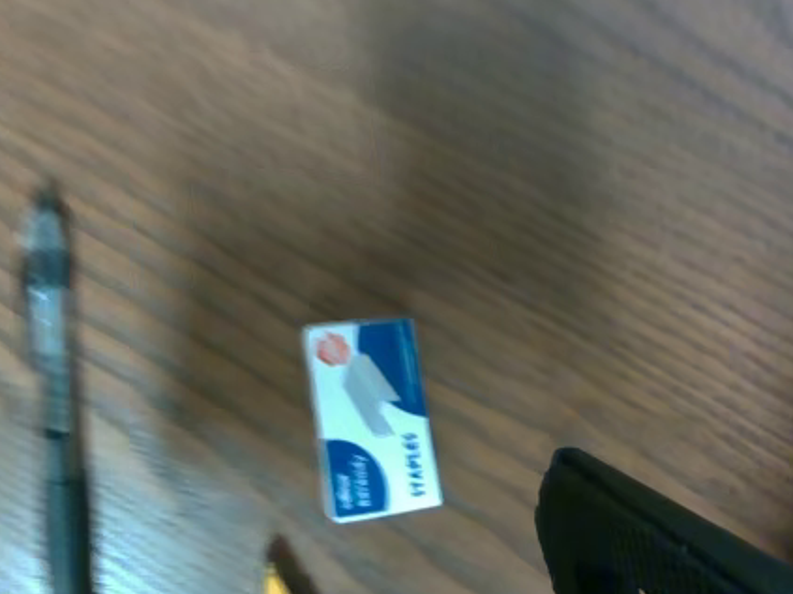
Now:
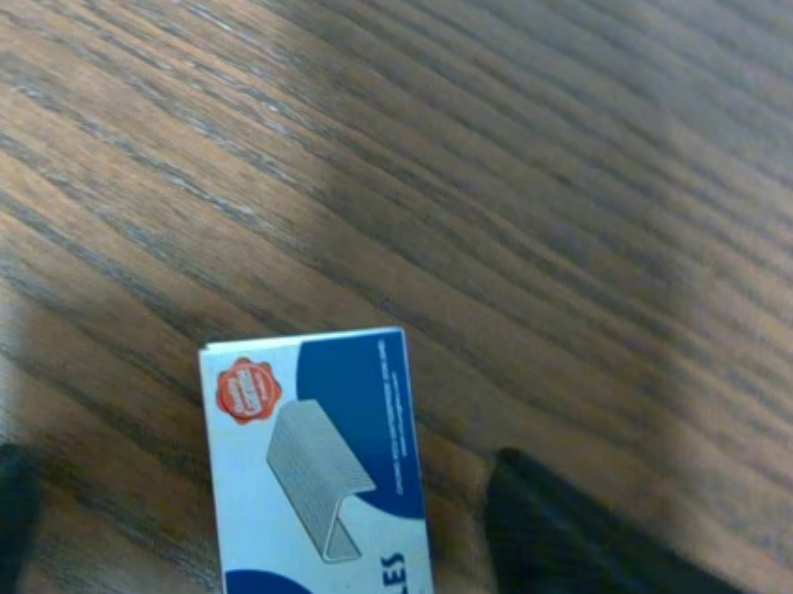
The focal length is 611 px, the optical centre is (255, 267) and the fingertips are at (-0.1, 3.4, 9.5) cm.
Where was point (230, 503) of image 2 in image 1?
[325, 406]
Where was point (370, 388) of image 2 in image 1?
[395, 349]
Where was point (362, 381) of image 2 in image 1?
[391, 345]
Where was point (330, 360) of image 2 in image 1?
[374, 334]
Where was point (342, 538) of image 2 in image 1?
[383, 424]
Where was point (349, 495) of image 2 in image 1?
[386, 402]
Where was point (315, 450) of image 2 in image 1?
[367, 379]
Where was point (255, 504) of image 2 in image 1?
[338, 407]
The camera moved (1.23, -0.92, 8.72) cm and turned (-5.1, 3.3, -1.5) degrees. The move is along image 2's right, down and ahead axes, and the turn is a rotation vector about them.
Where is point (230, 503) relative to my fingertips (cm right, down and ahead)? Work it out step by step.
Same point in image 1: (325, 406)
Lens distortion: small
Corrected for the turn = (325, 406) rotated by (5.1, -3.3, 1.5) degrees = (286, 351)
Parallax in y = 351 - 503 = -152 px
Pixels from centre = 351 - 267 = 84 px
Depth = (focal length · move down - pixels from centre · move ahead) / parallax = (611 · (-0.92) - 84 · 8.72) / (-152) = (-562.12 - 732.48) / (-152) = -1294.6 / (-152) = 8.5 cm
Right of the camera = (x - centre x) · depth / focal length = (230 - 255) · 8.5 / 611 = -0.3 cm
Down from the camera = (y - centre y) · depth / focal length = (503 - 267) · 8.5 / 611 = 3.3 cm
From the fingertips = (right, down, depth) - fingertips = (-0.3, 3.3, 8.5) - (-0.1, 3.4, 9.5) = (-0.2, -0.1, -1.0) cm
Between the fingers? yes
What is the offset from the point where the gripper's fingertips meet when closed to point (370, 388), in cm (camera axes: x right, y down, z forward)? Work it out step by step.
Same point in image 1: (395, 349)
Lens distortion: small
Corrected for the turn = (395, 349) rotated by (5.1, -3.3, 1.5) degrees = (356, 297)
Parallax in y = 297 - 388 = -91 px
Pixels from centre = 297 - 267 = 30 px
Depth = (focal length · move down - pixels from centre · move ahead) / parallax = (611 · (-0.92) - 30 · 8.72) / (-91) = (-562.12 - 261.6) / (-91) = -823.72 / (-91) = 9.1 cm
Right of the camera = (x - centre x) · depth / focal length = (370 - 255) · 9.1 / 611 = 1.7 cm
Down from the camera = (y - centre y) · depth / focal length = (388 - 267) · 9.1 / 611 = 1.8 cm
From the fingertips = (right, down, depth) - fingertips = (1.7, 1.8, 9.1) - (-0.1, 3.4, 9.5) = (1.8, -1.6, -0.4) cm
Between the fingers? maybe
